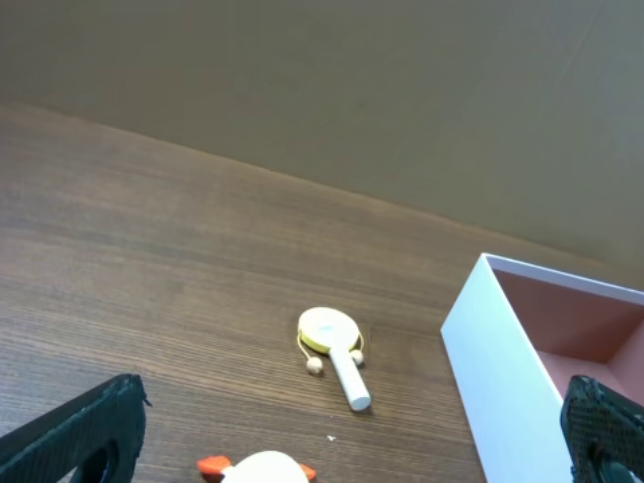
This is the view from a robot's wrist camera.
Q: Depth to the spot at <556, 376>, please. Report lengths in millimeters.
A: roughly 381 millimeters
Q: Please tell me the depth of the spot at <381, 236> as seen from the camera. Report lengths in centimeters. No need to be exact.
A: roughly 53 centimeters
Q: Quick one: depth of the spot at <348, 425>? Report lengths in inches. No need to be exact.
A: roughly 11 inches
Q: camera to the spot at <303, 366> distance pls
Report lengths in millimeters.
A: roughly 325 millimeters
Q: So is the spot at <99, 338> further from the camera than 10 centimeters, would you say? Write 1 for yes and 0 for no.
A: 1
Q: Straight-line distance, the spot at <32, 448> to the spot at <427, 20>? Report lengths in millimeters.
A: roughly 544 millimeters
